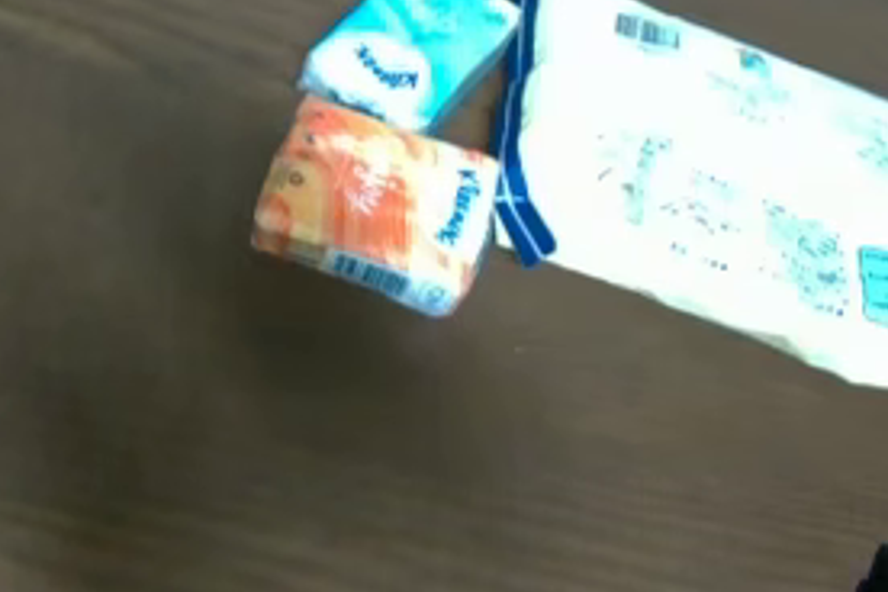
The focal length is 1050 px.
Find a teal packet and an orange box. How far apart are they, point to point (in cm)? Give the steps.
Teal packet: pixel (416, 43), depth ~ 37.4 cm
Orange box: pixel (374, 210), depth ~ 34.4 cm
Gap in the image plane ~ 6.2 cm
Depth gap = 37.4 - 34.4 = 3.0 cm
Total distance = sqrt(gap in the image plane**2 + depth gap**2) = sqrt(6.2**2 + 3.0**2) = 6.9 cm
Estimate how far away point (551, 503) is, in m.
0.340
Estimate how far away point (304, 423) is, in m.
0.336
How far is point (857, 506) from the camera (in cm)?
36.0
